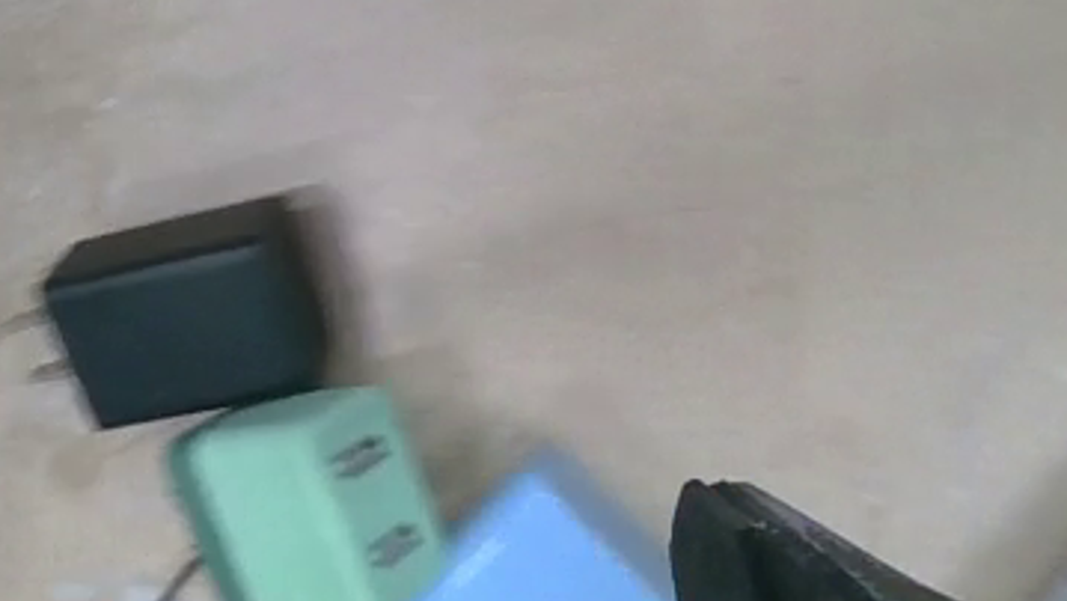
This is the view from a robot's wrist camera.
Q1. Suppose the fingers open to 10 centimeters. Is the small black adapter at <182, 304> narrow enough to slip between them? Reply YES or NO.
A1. YES

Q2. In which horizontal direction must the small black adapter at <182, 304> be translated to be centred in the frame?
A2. right

